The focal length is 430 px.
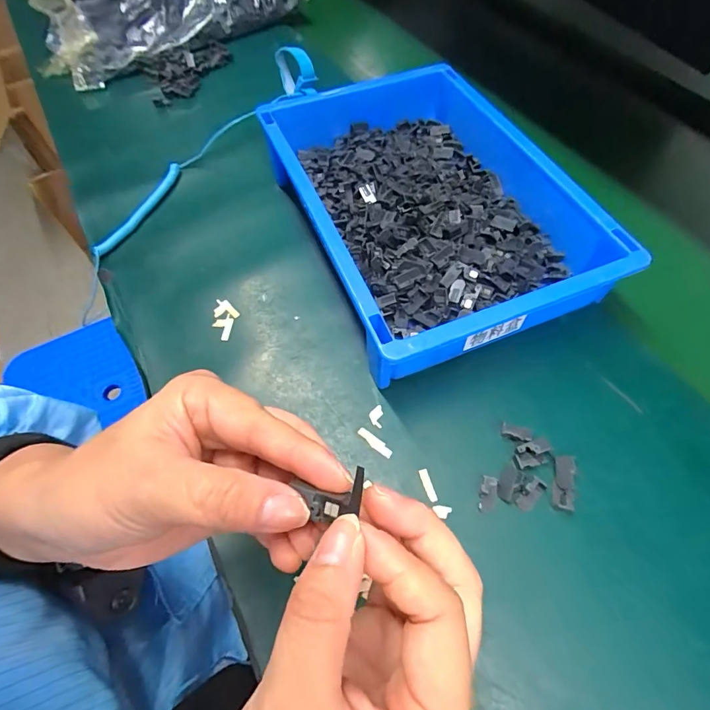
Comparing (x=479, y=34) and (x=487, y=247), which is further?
(x=479, y=34)

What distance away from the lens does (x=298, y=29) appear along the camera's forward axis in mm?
641

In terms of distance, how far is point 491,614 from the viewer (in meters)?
0.256

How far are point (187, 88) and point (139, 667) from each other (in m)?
0.631

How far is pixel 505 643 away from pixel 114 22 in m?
0.832

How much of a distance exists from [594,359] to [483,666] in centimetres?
21.6

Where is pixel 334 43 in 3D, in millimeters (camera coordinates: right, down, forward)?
(-31, -492, 663)

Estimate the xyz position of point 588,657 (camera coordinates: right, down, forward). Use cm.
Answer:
(13.0, 16.8, 23.8)

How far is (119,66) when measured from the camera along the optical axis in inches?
23.25

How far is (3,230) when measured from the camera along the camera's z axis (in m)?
1.562

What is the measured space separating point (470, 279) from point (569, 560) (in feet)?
0.681

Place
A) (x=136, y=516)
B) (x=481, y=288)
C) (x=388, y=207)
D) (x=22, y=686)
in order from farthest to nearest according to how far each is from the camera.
1. (x=388, y=207)
2. (x=481, y=288)
3. (x=22, y=686)
4. (x=136, y=516)

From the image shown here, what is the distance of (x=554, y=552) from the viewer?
26.6 centimetres

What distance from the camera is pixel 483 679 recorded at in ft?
0.790

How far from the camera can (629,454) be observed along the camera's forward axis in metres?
0.288

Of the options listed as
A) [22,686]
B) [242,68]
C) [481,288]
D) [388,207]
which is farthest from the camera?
[242,68]

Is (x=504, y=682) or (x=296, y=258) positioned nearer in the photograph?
(x=504, y=682)

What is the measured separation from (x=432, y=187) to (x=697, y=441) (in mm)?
284

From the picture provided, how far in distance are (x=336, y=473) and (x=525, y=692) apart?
192mm

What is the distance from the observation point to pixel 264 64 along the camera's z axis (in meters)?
0.571

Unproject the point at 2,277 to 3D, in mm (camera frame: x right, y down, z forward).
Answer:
(-1205, -269, 1488)

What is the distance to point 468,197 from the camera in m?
0.384

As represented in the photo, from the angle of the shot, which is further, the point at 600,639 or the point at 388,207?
the point at 388,207
